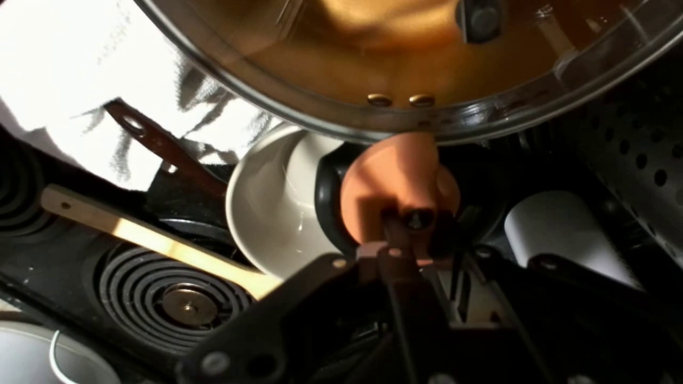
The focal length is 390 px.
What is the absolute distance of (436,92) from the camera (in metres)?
0.193

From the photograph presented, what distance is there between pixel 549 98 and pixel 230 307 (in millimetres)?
377

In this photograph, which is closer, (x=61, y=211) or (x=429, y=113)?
(x=429, y=113)

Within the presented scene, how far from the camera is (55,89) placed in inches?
8.84

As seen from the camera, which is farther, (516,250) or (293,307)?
(516,250)

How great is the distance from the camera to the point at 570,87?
170mm

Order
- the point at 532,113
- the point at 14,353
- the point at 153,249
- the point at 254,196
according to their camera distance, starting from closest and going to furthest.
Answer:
the point at 532,113 → the point at 254,196 → the point at 153,249 → the point at 14,353

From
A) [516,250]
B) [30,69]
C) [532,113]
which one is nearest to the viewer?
[532,113]

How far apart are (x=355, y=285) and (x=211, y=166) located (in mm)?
252

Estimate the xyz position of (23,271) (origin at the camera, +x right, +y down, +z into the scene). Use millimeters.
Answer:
(-337, 82, 411)

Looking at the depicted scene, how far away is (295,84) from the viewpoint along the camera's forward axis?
0.184 metres

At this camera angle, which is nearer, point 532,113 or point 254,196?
point 532,113

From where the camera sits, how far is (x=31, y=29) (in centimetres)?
20.9

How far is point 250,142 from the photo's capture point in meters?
0.296

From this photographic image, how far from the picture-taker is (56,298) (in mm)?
438

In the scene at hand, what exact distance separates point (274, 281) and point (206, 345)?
308 mm

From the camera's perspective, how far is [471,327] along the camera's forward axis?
0.096 m

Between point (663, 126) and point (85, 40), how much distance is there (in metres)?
0.298

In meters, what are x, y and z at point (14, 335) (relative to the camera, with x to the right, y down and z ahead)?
(-0.394, 0.170, 0.469)

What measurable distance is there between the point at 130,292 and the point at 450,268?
39.2 centimetres

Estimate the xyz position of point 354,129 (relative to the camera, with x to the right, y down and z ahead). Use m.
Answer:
(0.004, -0.030, 0.186)

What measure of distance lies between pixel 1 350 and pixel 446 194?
56.7 cm

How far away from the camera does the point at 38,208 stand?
0.354m
